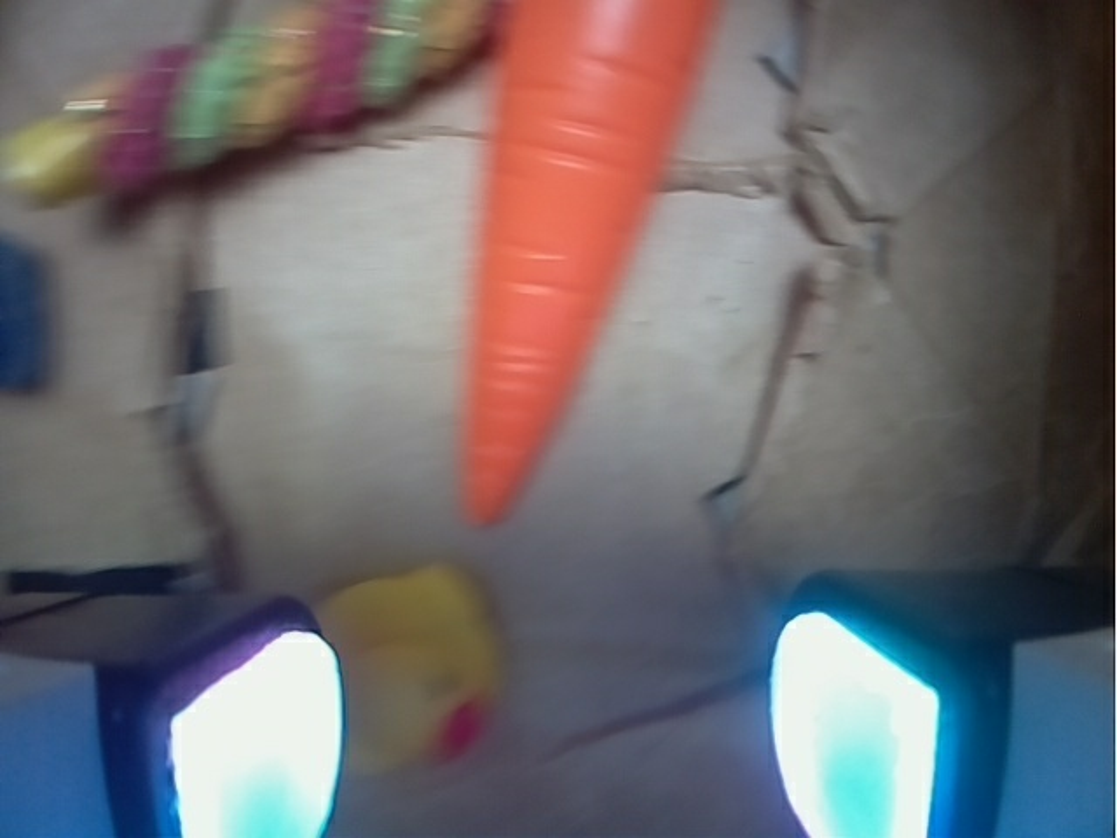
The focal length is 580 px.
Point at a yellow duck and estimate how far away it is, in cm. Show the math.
Location: (411, 664)
Edges: (395, 574), (438, 758)
Apparent size = √((438 - 395)² + (758 - 574)²) = 189 px
True size ≈ 3.0 cm
Depth = focal length × true size / apparent size = 580 × 3.0 / 189 = 9.2 cm
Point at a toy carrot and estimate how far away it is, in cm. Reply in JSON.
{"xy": [568, 229], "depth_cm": 8.0}
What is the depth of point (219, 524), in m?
0.101
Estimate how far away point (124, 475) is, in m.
0.099
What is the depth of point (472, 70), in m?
0.095
